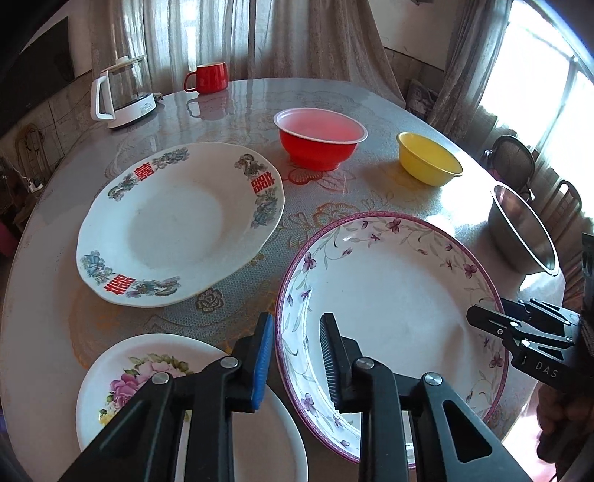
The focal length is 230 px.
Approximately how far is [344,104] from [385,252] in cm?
45.0

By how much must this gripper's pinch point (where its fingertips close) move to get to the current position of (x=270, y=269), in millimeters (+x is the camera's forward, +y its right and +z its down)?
(47, -19, -26)

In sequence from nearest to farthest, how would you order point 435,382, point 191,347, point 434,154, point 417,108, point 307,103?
point 435,382 → point 191,347 → point 434,154 → point 307,103 → point 417,108

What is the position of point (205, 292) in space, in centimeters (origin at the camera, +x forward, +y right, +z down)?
(16.1, -6.7, 2.5)

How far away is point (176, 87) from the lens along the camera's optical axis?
1.104m

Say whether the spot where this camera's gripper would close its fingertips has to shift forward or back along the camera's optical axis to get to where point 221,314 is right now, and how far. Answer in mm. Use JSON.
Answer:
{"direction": "forward", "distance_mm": 23}

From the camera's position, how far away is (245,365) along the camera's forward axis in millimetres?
77

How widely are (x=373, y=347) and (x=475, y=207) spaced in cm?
30.3

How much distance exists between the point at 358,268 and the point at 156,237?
17.7 cm

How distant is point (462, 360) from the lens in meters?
0.137

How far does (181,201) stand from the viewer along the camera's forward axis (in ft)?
0.665

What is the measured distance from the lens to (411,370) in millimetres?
135

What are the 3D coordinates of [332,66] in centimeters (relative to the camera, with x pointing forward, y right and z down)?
(118.0, 27.2, -138.1)

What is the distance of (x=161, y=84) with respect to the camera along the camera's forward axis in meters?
1.037

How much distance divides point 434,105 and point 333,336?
2547 millimetres

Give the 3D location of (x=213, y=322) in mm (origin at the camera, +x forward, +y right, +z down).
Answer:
(149, -57, 45)

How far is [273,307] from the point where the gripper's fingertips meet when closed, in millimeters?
33

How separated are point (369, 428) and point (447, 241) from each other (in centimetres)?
19.6

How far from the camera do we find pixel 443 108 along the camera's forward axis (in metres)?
1.501

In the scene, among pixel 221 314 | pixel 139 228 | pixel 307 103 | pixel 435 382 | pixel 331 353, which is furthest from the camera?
pixel 307 103

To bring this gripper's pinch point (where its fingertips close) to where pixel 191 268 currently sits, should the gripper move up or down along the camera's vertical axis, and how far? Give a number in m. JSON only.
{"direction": "up", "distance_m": 0.027}

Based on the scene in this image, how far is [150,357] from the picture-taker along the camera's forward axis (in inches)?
4.42

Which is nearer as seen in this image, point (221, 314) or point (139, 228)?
point (221, 314)

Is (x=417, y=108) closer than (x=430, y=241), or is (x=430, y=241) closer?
(x=430, y=241)

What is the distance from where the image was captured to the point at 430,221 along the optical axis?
0.232m

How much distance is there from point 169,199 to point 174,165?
1.66 inches

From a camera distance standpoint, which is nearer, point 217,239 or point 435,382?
point 435,382
